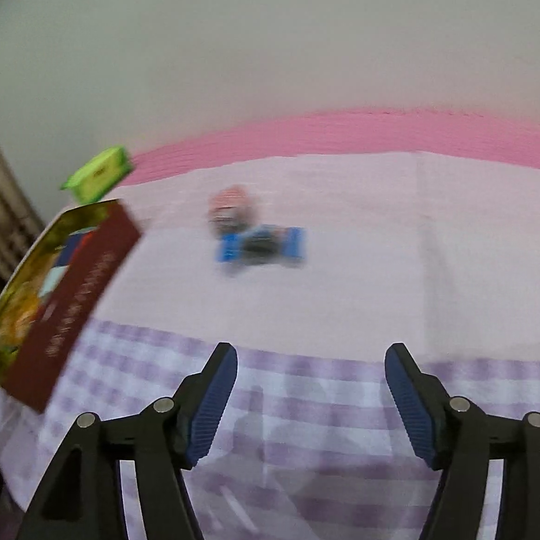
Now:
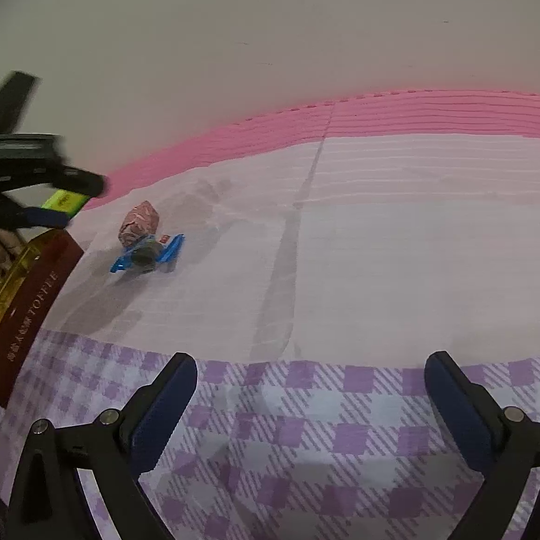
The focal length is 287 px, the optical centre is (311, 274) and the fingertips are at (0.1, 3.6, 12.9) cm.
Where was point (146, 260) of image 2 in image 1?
[265, 251]
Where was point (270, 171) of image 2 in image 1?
[377, 175]
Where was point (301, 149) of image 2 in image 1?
[399, 158]
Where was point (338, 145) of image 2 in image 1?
[438, 161]
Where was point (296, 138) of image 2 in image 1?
[390, 146]
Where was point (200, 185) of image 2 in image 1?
[294, 176]
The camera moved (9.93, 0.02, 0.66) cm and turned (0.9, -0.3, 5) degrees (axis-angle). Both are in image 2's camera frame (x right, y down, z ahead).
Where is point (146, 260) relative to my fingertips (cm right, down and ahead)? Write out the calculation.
Same point in image 1: (265, 251)
Lens distortion: too large to triangulate
Depth by eye ≈ 20.6 cm
Right of the camera ≈ -13.4 cm
Down from the camera ≈ -1.1 cm
Offset = (right, down, depth) - fingertips = (-13.4, -1.1, 20.6) - (0.1, 3.6, 12.9) = (-13.5, -4.7, 7.7) cm
Between the fingers? no
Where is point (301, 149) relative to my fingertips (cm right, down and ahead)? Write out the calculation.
Same point in image 1: (399, 158)
Lens distortion: too large to triangulate
Depth by eye ≈ 28.3 cm
Right of the camera ≈ -1.1 cm
Down from the camera ≈ -13.2 cm
Offset = (right, down, depth) - fingertips = (-1.1, -13.2, 28.3) - (0.1, 3.6, 12.9) = (-1.2, -16.8, 15.4) cm
Between the fingers? no
